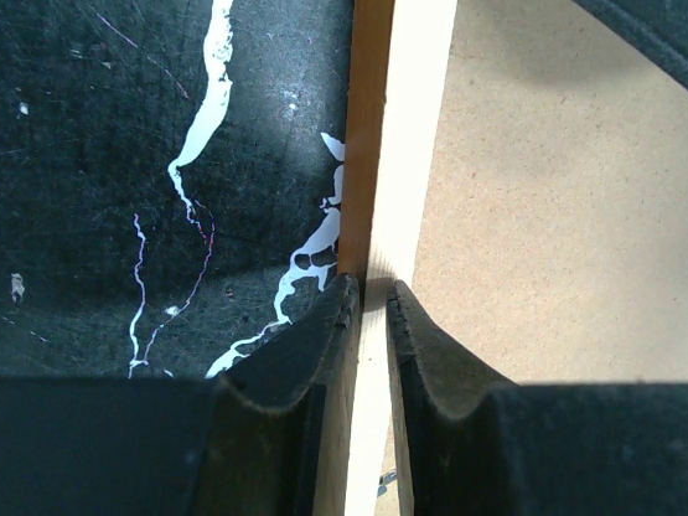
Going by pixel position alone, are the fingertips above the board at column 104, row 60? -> no
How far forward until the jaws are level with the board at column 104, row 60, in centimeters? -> 1.2 centimeters
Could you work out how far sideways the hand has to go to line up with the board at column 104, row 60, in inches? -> left 2.1 inches
